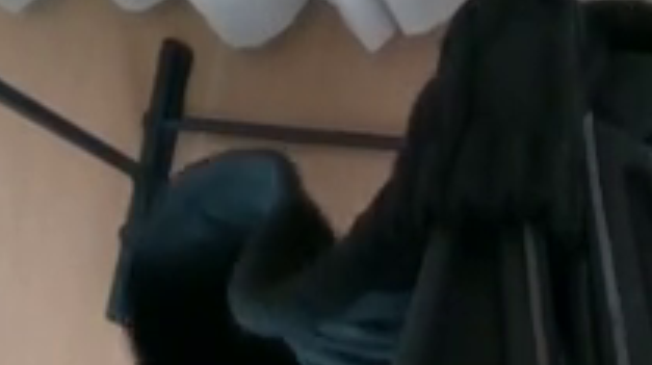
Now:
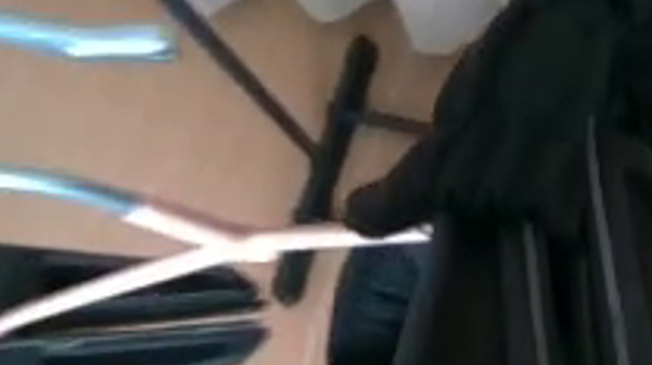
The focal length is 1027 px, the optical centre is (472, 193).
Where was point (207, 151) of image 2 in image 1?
[29, 174]
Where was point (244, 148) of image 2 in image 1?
[68, 166]
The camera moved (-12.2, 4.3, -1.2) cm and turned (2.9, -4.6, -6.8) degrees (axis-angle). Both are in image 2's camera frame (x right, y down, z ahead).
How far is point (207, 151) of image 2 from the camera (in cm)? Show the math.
In image 1: (29, 174)
Lens distortion: small
Without the rotation = (29, 174) rotated by (-2.9, 4.6, 6.8) degrees = (126, 180)
Disparity in x = 126 - 207 = -81 px
Pixels from centre = 126 - 472 = -346 px
Depth = (focal length × move right - pixels from centre × move ahead) / disparity = (1027 × (-12.2) - (-346) × (-1.2)) / (-81) = (-12529.4 - 415.2) / (-81) = -12944.6 / (-81) = 159.8 cm
